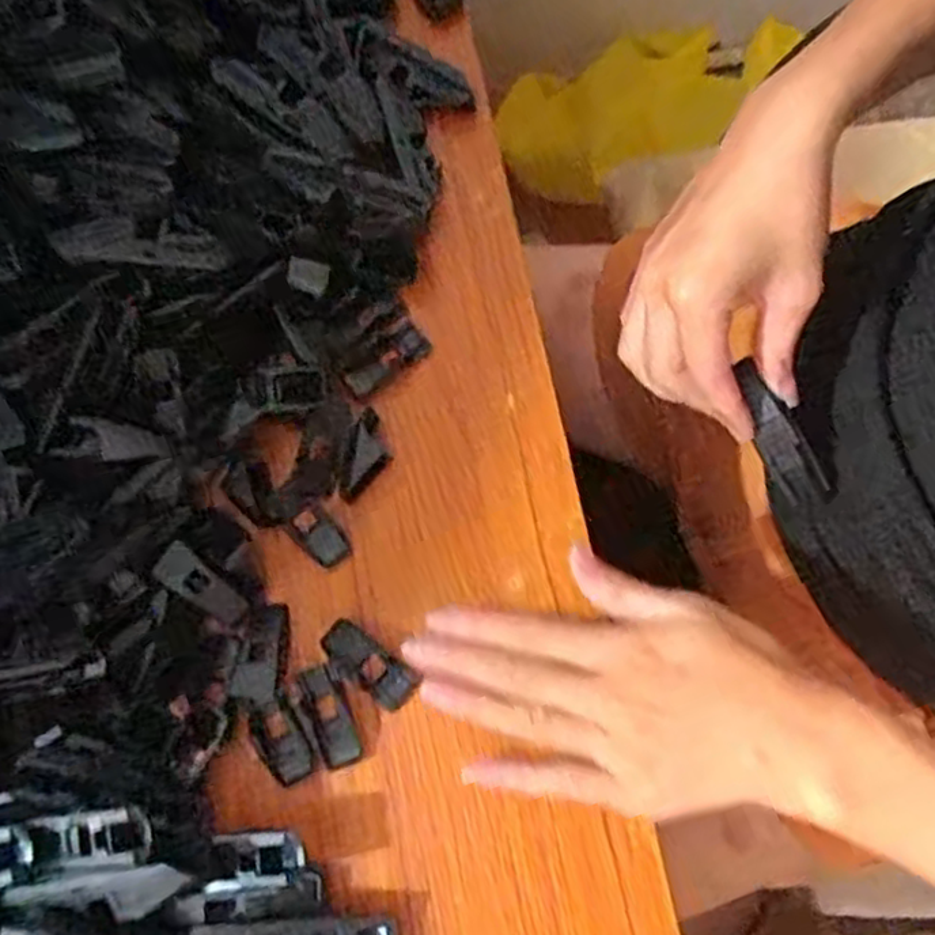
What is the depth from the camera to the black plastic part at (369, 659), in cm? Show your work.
Edges: (327, 631), (410, 699)
Physical size across the view: about 4.4 cm
Size in pixels = sqrt((410 - 327)^2 + (699 - 631)^2) = 107 px
Focal length: about 860 px
Depth = focal length * physical size / size in pixels = 860 * 4.4 / 107 = 35.4 cm
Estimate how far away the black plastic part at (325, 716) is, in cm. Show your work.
Edges: (311, 668), (348, 766)
Physical size across the view: about 4.2 cm
Size in pixels = sqrt((348 - 311)^2 + (766 - 668)^2) = 105 px
Depth = focal length * physical size / size in pixels = 860 * 4.2 / 105 = 34.4 cm
